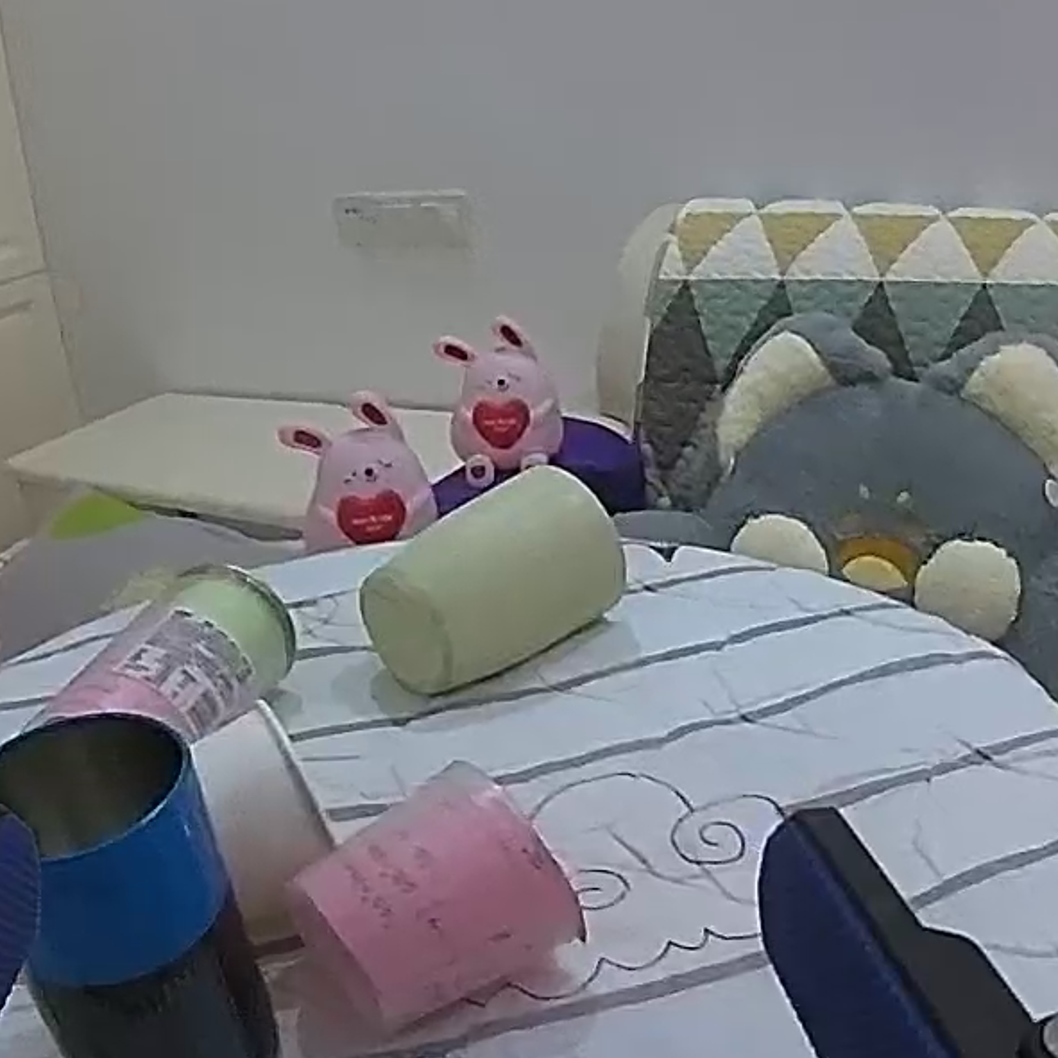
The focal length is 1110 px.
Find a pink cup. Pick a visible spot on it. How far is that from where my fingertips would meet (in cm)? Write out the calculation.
Where the fingertips would meet: at (401, 837), depth ≈ 12.9 cm
Pink cup: at (437, 903), depth ≈ 29.2 cm
Ahead = object depth − fingertip depth = 29.2 − 12.9 = 16.3 cm
Right of the fingertips ≈ 1.1 cm
Down from the fingertips ≈ 6.5 cm
Distance = √(ahead² + right² + down²) = √(16.3² + 1.1² + 6.5²) = 17.6 cm
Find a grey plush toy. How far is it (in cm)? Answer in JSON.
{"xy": [955, 491], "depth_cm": 85.4}
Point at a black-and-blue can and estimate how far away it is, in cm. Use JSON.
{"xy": [140, 967], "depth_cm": 25.4}
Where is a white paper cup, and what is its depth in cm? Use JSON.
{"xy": [269, 822], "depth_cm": 33.2}
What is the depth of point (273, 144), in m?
1.66
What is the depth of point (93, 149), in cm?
193.7
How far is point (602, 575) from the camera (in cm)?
48.7
